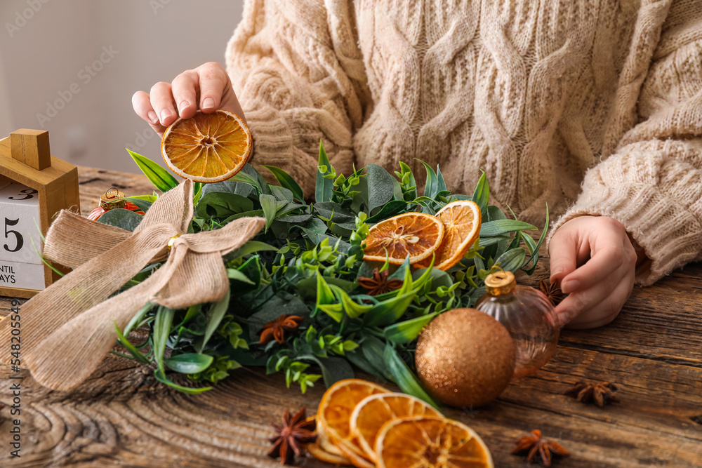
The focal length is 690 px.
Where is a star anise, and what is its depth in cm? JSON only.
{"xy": [594, 392], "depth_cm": 48.4}
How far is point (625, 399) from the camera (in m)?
0.491
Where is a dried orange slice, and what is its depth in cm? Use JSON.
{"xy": [207, 146], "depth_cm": 58.4}
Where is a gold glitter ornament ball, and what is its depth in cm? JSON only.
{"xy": [465, 358], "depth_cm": 45.1}
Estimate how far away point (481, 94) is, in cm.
77.2
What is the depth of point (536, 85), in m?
0.747
